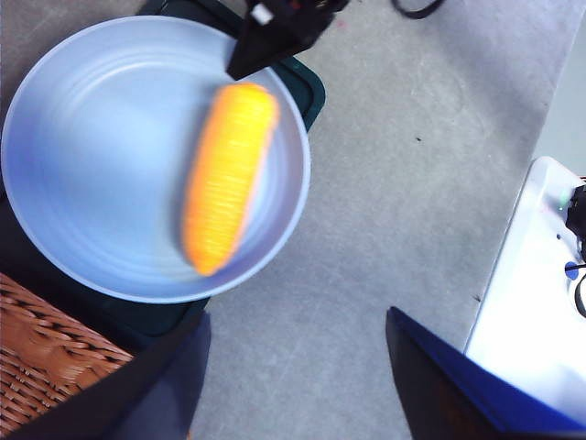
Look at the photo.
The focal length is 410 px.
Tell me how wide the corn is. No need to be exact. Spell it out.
two inches
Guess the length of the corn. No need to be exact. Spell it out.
six inches
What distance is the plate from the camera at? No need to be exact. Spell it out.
twelve inches
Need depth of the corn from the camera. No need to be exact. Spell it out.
eleven inches
